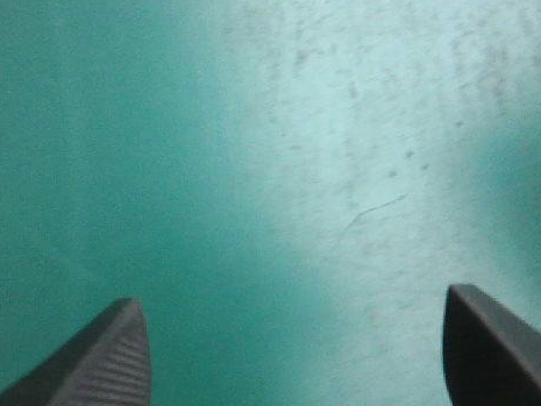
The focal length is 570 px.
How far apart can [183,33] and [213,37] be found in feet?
0.054

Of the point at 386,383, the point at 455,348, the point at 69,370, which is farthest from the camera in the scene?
the point at 386,383

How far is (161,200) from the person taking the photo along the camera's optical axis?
301mm

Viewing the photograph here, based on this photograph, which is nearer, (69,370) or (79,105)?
(69,370)

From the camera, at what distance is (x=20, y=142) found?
0.305 meters

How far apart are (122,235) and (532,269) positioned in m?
0.211

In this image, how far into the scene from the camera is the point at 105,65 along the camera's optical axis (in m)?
0.308

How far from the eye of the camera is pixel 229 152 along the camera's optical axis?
0.993ft

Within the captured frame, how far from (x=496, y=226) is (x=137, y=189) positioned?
187 millimetres

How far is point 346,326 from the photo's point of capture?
0.960ft

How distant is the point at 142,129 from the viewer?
0.305 m

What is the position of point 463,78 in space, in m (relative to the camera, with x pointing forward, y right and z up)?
(0.304, 0.103, 0.067)

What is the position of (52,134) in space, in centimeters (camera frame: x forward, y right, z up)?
(30.5, -11.4, 3.6)

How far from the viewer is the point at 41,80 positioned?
308 millimetres

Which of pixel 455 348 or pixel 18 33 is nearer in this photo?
pixel 455 348

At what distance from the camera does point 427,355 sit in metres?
0.291

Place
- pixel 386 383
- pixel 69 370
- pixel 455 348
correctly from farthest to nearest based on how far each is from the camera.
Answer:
pixel 386 383
pixel 455 348
pixel 69 370

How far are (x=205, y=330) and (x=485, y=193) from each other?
0.161 metres

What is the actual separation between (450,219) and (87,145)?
0.193 metres

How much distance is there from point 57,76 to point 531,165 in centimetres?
25.4

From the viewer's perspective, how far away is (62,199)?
0.301 metres

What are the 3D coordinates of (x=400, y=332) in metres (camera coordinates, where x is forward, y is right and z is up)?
(0.292, 0.066, -0.065)
